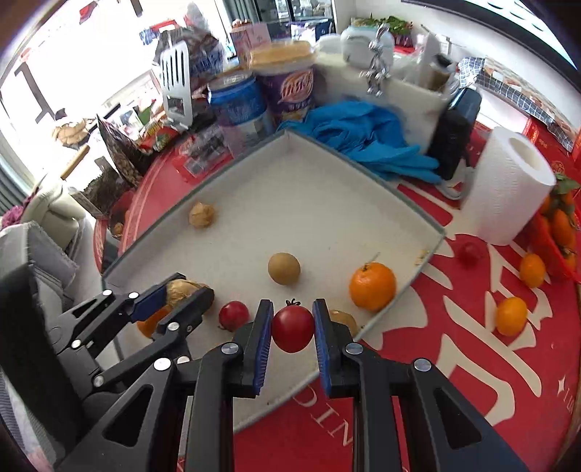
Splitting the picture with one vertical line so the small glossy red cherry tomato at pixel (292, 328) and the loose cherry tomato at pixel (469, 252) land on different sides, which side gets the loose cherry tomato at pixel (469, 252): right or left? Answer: Right.
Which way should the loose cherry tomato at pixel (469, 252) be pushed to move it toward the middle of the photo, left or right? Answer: Left.
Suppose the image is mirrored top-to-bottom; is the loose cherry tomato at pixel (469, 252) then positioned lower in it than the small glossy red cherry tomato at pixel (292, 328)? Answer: Yes.
